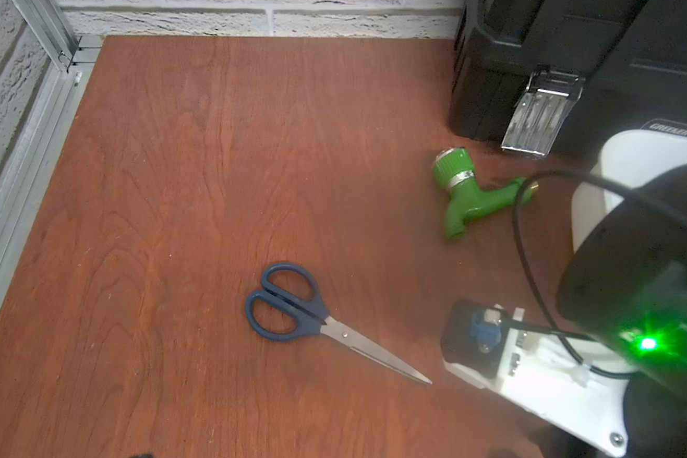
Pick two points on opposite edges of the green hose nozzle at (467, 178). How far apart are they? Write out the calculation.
True span ≈ 7.1 cm
Edge pixels: (449, 149), (489, 214)
Span in the image = sqrt((489 - 449)^2 + (214 - 149)^2) = 76 px
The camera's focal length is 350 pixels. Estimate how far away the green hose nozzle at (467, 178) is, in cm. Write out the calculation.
Distance from the camera = focal length * true span / span in the image = 350 * 7.1 / 76 = 32.7 cm
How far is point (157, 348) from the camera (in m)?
0.294
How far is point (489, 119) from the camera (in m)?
0.373
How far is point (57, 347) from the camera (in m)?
0.294
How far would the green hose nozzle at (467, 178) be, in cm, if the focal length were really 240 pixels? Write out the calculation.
Distance from the camera = focal length * true span / span in the image = 240 * 7.1 / 76 = 22.4 cm
